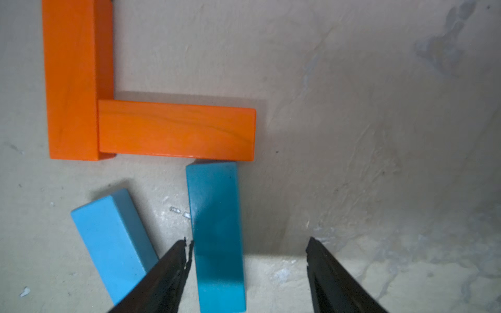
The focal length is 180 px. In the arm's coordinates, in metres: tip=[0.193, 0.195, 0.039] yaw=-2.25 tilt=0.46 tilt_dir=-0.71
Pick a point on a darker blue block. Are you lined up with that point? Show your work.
Darker blue block: pixel (217, 233)
Where the gripper would land: (248, 233)
Error right in the image ≈ -0.019 m
Error up in the image ≈ 0.008 m
Image right, in the arm's axes = (cos(yaw), sin(yaw)) = (cos(-2.25), sin(-2.25)) = (-0.628, -0.778)
Image up, in the arm's axes = (-sin(yaw), cos(yaw)) = (0.778, -0.628)
Move = error right × image right + error up × image up = -0.019 × (-0.628, -0.778) + 0.008 × (0.778, -0.628) = (0.018, 0.010) m
New position = tip + move = (0.193, 0.195) + (0.018, 0.010) = (0.211, 0.205) m
Length of the move = √(0.018² + 0.010²) = 0.021 m
Lined up (within 0.02 m)? 0.021 ≥ 0.02, so no
